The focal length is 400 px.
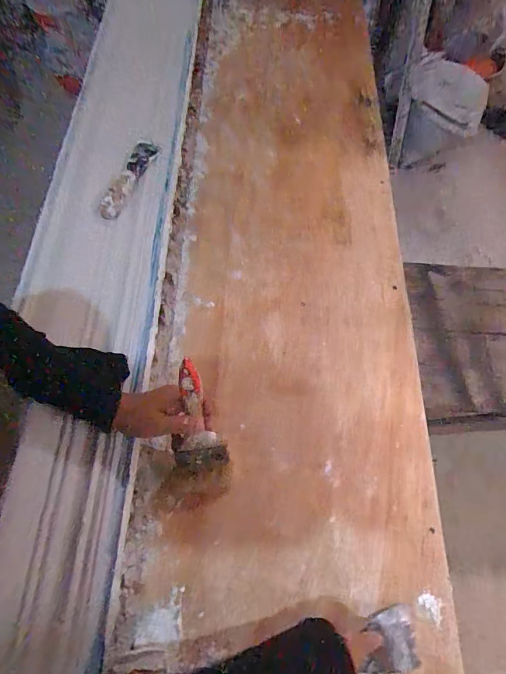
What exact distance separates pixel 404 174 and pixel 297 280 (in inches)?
66.16

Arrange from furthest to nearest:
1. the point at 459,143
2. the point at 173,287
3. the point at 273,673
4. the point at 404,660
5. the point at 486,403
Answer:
the point at 459,143 → the point at 486,403 → the point at 173,287 → the point at 404,660 → the point at 273,673

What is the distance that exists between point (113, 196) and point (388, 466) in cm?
55.3

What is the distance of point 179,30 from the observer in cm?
76.6

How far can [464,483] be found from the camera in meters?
1.341

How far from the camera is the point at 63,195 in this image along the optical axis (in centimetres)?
60.5

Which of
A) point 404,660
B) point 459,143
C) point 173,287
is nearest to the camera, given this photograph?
point 404,660

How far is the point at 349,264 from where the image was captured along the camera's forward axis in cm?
67.2

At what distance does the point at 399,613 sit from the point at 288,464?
0.674ft

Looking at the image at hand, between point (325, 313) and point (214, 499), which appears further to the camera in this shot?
point (325, 313)

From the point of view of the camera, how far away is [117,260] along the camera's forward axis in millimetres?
597

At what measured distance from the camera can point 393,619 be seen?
45.8cm

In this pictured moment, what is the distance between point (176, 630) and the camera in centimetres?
45.4

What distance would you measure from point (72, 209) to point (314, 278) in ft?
1.270

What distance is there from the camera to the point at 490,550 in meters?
1.213

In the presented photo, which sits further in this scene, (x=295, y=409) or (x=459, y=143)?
(x=459, y=143)

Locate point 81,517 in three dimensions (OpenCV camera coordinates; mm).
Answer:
(-193, 203, 452)

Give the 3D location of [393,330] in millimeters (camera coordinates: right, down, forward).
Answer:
(224, -11, 640)

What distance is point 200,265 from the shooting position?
659mm

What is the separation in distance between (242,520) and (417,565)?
0.725 feet

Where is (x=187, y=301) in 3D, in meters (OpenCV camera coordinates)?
(-0.103, -0.056, 0.630)

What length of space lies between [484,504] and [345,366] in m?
1.030

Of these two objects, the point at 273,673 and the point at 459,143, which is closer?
the point at 273,673
